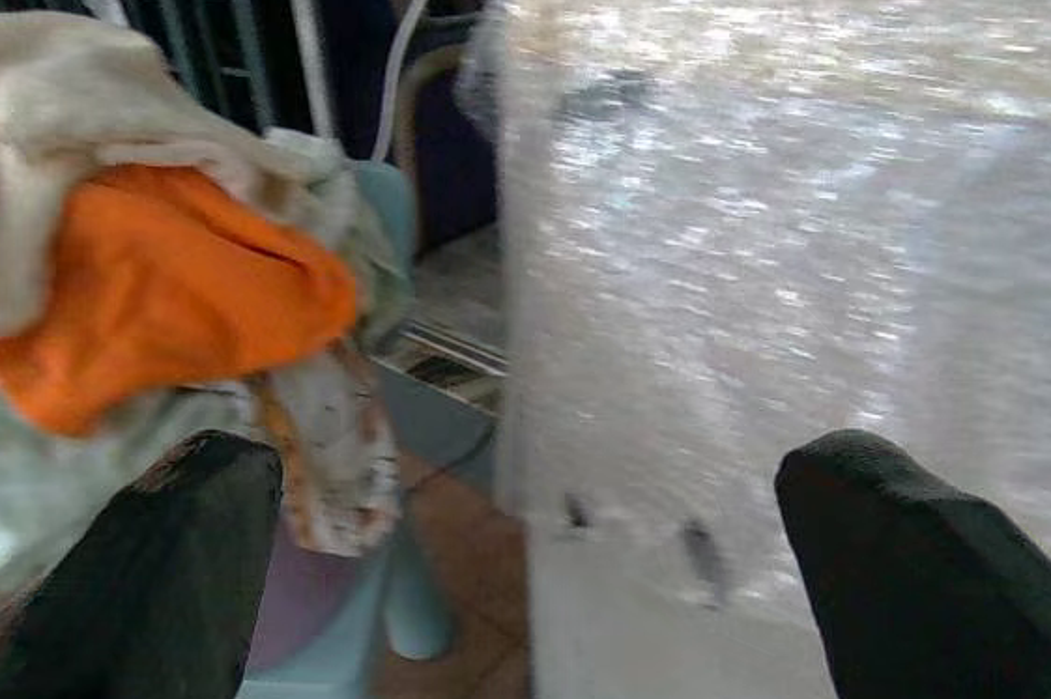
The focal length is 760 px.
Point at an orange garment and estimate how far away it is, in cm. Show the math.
Position in the image: (182, 286)
Edges: (115, 166), (191, 382)
Size in the image = √((191 - 115)² + (382 - 166)²) = 229 px
Actual size ≈ 11.6 cm
Distance = focal length · actual size / size in the image = 760 · 11.6 / 229 = 38.5 cm
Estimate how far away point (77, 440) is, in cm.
35.9
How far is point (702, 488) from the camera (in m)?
0.366
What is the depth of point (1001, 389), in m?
0.256
